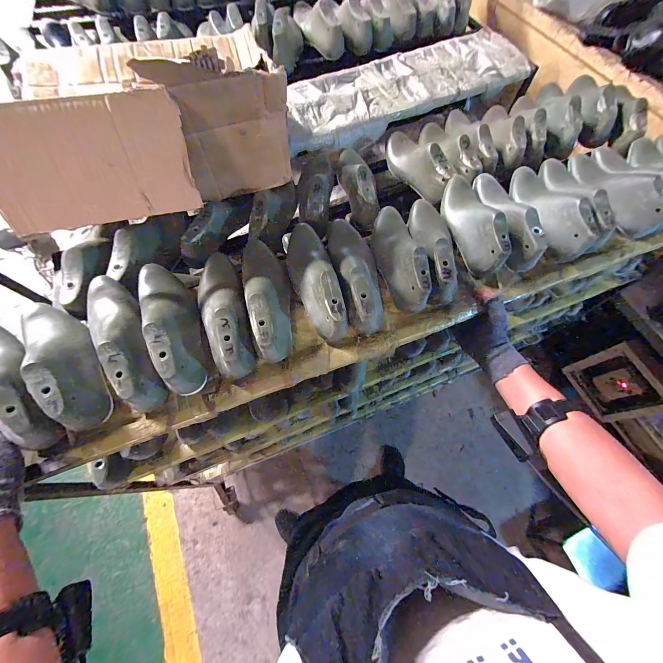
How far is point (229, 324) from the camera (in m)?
0.433
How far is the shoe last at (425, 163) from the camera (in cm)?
71.2
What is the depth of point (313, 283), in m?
0.458
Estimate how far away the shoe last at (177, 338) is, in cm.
44.2
